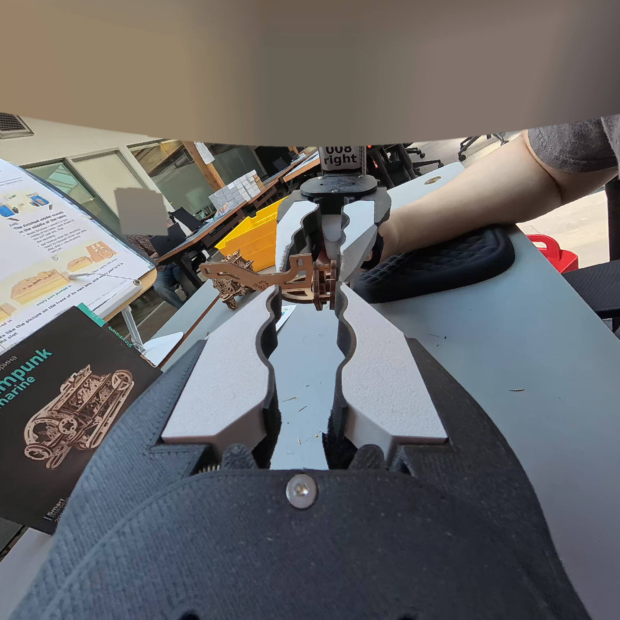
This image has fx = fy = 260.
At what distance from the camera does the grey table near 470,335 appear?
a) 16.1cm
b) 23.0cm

b)

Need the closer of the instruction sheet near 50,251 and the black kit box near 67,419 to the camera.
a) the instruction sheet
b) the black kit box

b)

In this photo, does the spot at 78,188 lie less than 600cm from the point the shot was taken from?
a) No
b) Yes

b)

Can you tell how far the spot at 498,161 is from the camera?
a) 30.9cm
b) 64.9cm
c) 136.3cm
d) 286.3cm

a)

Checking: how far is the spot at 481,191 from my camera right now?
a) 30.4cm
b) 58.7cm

a)

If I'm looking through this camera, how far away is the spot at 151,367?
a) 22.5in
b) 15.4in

b)

